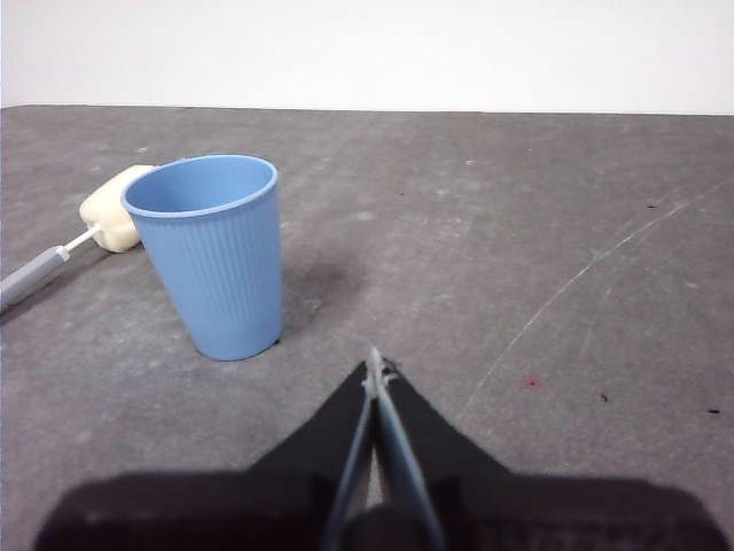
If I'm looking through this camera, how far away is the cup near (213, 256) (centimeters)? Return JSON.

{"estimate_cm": 26.9}

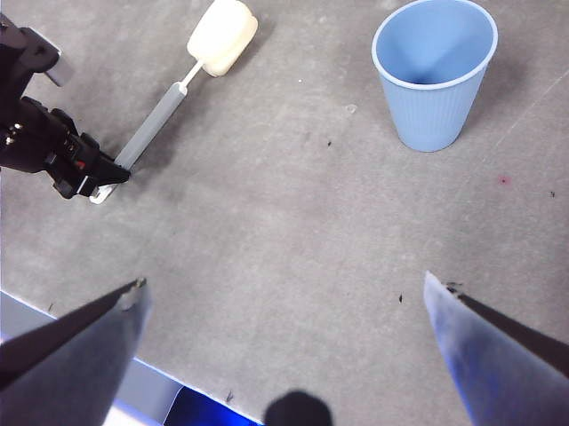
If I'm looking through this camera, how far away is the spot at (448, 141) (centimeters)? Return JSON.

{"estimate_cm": 35.5}

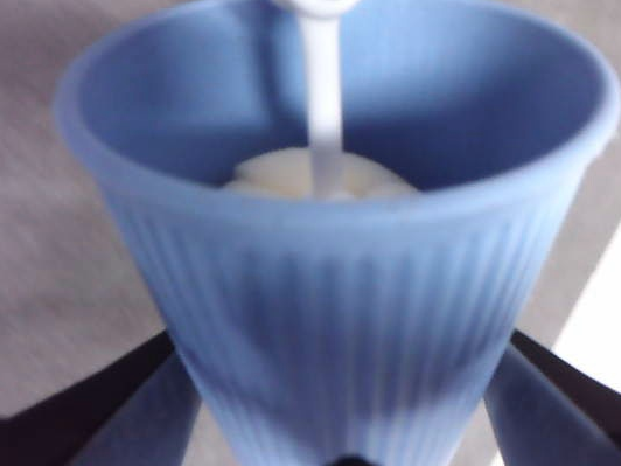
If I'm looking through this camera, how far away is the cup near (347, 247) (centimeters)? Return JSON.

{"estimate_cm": 5.5}

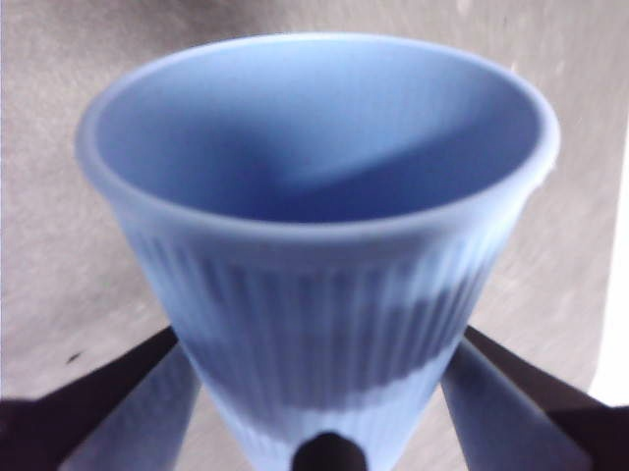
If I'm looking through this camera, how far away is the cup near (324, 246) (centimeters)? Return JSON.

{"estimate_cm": 5.4}

